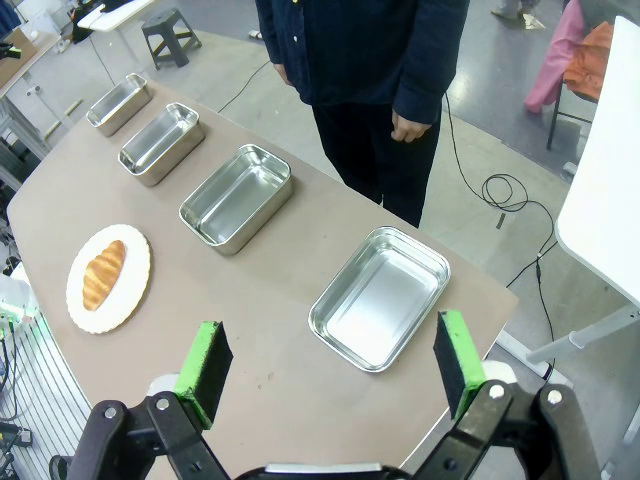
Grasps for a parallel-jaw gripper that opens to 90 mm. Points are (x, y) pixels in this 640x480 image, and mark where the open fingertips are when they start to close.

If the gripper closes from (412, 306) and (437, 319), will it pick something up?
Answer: Yes

